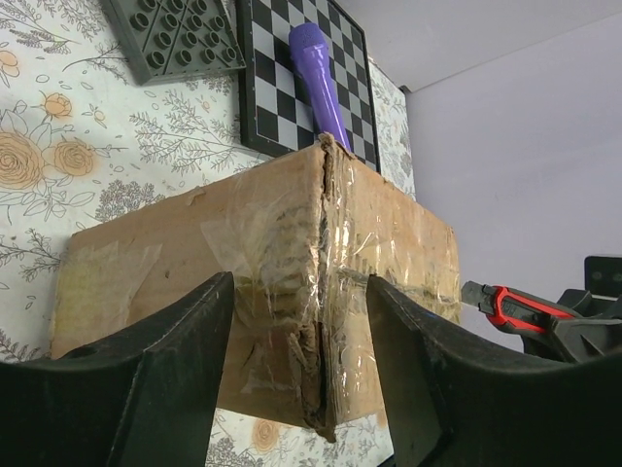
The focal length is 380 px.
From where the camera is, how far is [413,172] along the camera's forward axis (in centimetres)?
89.2

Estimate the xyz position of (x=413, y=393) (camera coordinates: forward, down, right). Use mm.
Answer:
(85, 35, 25)

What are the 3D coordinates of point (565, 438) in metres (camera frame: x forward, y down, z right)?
(0.042, 0.022, 0.029)

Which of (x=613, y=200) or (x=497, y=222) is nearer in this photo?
(x=613, y=200)

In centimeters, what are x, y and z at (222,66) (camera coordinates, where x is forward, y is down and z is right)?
(39.5, -17.7, -8.5)

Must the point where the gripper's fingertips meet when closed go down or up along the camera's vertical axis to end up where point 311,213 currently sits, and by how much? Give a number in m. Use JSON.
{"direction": "up", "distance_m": 0.026}

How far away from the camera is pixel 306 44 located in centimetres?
45.8

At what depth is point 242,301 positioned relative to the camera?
145 mm

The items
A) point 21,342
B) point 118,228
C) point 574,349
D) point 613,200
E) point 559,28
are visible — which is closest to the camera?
point 118,228

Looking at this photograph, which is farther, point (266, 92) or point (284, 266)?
point (266, 92)

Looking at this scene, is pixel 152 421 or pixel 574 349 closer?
pixel 152 421

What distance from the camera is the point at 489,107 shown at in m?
0.810

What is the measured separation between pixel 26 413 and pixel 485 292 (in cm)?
27.7

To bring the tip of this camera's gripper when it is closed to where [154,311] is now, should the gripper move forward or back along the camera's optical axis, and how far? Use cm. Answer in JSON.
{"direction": "forward", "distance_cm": 2.6}

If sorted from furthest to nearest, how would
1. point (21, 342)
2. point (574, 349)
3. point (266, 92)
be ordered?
1. point (266, 92)
2. point (574, 349)
3. point (21, 342)

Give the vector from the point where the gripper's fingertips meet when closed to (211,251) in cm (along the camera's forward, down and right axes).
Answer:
(1.2, -1.2, -3.8)

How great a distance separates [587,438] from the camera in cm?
3.9

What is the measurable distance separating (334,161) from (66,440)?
11.9 centimetres

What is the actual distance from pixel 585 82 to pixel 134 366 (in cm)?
91.2

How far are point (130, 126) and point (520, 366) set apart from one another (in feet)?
1.100

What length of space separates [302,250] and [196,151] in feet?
0.909

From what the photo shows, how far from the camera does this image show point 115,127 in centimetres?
31.0

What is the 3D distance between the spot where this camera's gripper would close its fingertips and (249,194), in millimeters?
42

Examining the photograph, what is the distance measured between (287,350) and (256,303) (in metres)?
0.022

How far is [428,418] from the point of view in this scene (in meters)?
0.076

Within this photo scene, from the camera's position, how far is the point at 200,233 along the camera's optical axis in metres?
0.170

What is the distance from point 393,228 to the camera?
0.185 metres
